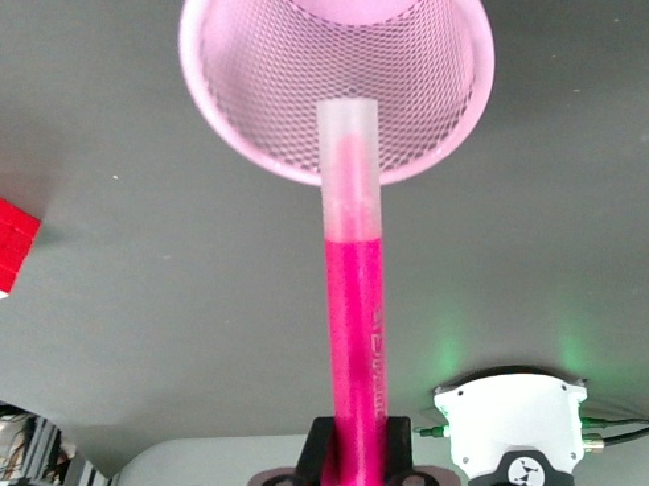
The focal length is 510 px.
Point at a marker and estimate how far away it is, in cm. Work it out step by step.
Position in the image: (353, 309)
Endpoints: (329, 325), (383, 322)
Span in the image = √((383 - 329)² + (325 - 322)²) = 54 px
Physical span ≈ 1.5 cm
Distance from the camera = focal length · physical span / span in the image = 510 · 1.5 / 54 = 14.2 cm
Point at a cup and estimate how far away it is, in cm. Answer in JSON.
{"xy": [234, 83], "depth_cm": 16.8}
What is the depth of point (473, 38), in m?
0.14
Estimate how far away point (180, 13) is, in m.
0.23
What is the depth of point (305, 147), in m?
0.18
